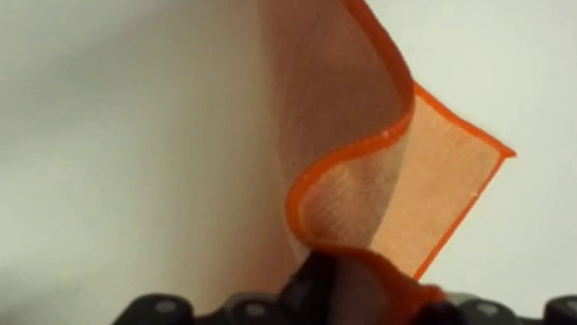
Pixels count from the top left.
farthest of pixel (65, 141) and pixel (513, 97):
Pixel (513, 97)
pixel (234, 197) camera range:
14.1in
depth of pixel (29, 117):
12.5in
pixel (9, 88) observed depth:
12.3in
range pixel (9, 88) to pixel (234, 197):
5.5in
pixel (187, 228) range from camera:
13.9in
